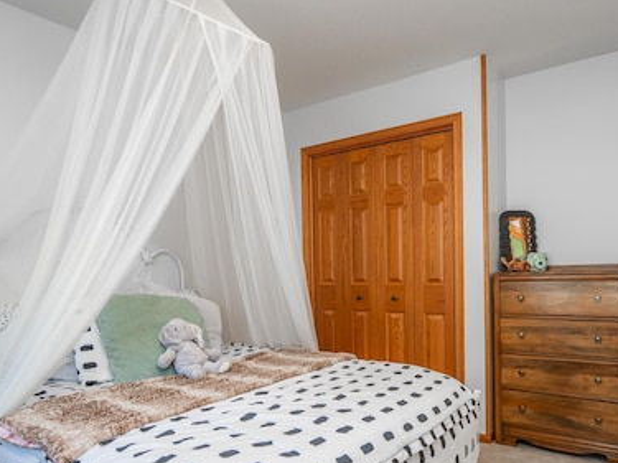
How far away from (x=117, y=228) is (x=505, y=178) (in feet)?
10.0

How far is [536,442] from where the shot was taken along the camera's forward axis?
306 cm

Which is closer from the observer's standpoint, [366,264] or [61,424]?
[61,424]

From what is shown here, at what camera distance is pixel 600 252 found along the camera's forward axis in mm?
3367

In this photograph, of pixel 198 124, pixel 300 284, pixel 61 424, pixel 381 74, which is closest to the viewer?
pixel 61 424

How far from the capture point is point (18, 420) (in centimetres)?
152

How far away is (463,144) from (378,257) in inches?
41.7

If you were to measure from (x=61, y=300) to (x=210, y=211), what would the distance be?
113cm

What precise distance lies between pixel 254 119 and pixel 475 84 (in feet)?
6.28

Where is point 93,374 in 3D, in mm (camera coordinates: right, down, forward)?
(-934, 625, 2077)

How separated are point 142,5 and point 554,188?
9.83 ft

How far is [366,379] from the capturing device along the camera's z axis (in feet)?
6.46

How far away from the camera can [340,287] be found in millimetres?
4112

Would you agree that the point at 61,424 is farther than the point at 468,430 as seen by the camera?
No

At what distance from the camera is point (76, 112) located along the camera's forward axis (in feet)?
5.65

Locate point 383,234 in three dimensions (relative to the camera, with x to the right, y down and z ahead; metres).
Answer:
(0.59, 0.04, 3.87)

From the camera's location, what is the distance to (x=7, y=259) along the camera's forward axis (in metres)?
2.38

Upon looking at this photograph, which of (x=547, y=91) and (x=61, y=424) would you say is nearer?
(x=61, y=424)

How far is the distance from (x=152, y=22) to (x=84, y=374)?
1.44 metres

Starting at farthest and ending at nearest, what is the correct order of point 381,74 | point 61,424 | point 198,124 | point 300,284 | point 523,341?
point 381,74, point 523,341, point 300,284, point 198,124, point 61,424

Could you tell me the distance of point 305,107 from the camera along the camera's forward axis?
14.5 ft

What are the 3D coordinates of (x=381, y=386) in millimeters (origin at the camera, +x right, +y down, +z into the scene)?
(286, 612, 1873)

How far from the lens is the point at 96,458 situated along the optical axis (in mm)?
1248
